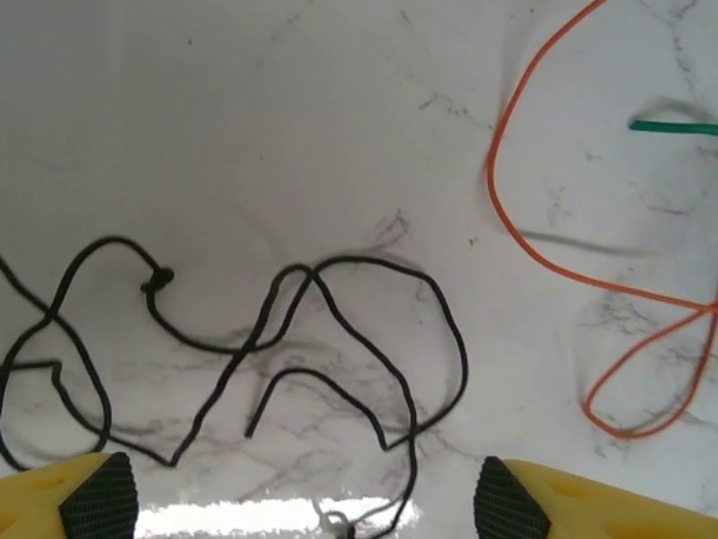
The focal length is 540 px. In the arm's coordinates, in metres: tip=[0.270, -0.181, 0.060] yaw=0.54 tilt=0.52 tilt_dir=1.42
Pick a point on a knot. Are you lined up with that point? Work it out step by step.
Knot: at (161, 275)
Going straight down, the gripper lands at: (244, 410)
Gap right in the image: about -0.021 m
Gap up in the image: about 0.036 m
Image right, in the arm's axes = (cos(yaw), sin(yaw)) = (cos(0.54), sin(0.54)) = (0.858, 0.514)
Image up, in the arm's axes = (-sin(yaw), cos(yaw)) = (-0.514, 0.858)
Move = gap right * image right + gap up * image up = -0.021 * (0.858, 0.514) + 0.036 * (-0.514, 0.858) = (-0.037, 0.020) m
New position = tip + move = (0.270, -0.181) + (-0.037, 0.020) = (0.233, -0.161) m
Distance to move = sqrt((-0.037)^2 + 0.020^2) = 0.042 m
Lined up (within 0.02 m)? 0.042 >= 0.02, so no
